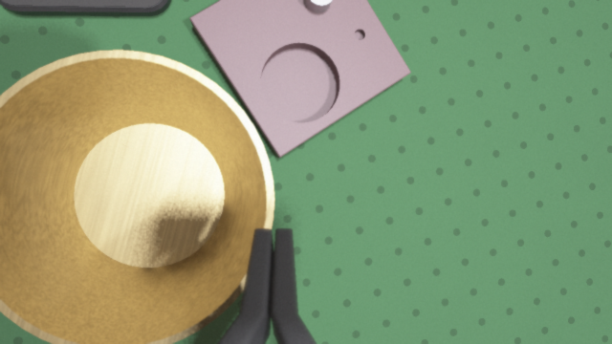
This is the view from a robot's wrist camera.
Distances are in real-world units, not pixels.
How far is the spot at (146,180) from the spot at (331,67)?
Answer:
10.5 cm.
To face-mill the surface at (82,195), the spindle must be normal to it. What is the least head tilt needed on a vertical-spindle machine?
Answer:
0 deg.
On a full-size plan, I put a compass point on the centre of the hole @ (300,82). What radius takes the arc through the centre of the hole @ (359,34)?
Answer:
3.8 cm.
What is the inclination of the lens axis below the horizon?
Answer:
82 deg.
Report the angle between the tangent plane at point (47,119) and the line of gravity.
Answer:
22 deg.
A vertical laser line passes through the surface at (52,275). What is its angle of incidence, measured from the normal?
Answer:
67 deg.
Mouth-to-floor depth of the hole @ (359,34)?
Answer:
0.4 cm.
